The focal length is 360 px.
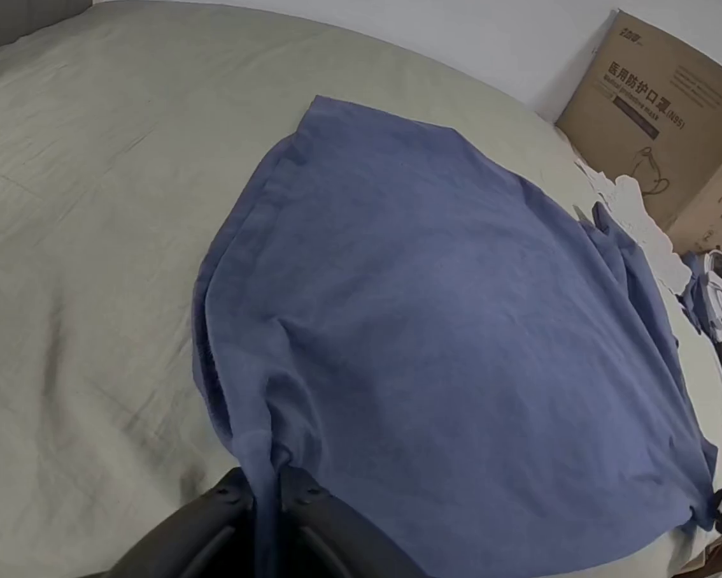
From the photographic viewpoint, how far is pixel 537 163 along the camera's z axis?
0.61 metres

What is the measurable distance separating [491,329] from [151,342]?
232 mm

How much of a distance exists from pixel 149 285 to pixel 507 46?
3.931 feet

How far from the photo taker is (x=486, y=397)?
0.754ft

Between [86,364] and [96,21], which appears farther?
[96,21]

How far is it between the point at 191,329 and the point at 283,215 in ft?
0.39

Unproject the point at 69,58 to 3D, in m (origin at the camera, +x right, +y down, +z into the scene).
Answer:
(-0.411, -0.373, 0.353)

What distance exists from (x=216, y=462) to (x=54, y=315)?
0.12 meters

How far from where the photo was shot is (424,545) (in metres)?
0.16

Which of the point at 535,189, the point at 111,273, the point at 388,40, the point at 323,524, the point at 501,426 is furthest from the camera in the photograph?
the point at 388,40

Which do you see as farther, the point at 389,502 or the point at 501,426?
the point at 501,426

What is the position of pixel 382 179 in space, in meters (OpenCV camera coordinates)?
(0.024, -0.104, 0.338)

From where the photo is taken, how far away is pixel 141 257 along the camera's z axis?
0.20m

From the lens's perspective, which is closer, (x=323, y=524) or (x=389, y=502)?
(x=323, y=524)

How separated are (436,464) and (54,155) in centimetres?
37.8

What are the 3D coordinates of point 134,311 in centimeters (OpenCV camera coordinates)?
(-12.4, 1.2, 17.3)

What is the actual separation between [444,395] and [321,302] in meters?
0.10

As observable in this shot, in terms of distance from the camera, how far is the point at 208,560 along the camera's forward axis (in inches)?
2.23

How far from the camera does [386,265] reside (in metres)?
0.27

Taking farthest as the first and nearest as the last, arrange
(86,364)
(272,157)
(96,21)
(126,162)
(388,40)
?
1. (388,40)
2. (96,21)
3. (272,157)
4. (126,162)
5. (86,364)

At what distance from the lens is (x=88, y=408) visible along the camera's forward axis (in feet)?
0.43

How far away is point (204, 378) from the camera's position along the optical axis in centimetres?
16.3

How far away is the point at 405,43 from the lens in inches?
36.36
